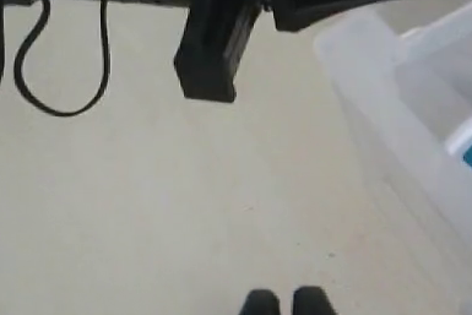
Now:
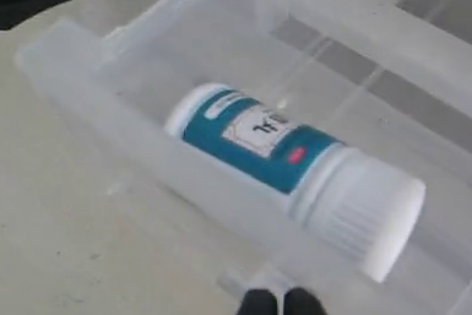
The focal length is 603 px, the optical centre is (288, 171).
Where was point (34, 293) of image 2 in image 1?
[273, 279]
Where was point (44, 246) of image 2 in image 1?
[286, 235]
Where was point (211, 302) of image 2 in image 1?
out of view
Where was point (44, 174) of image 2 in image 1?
[293, 163]
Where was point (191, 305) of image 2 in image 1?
out of view
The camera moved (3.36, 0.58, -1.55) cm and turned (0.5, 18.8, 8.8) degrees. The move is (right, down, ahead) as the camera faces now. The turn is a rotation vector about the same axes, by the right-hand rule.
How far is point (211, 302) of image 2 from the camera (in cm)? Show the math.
Same point in image 1: out of view, so can't triangulate
Depth by eye ≈ 34.3 cm
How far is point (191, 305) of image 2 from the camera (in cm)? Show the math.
Same point in image 1: out of view, so can't triangulate
Depth by eye ≈ 34.3 cm
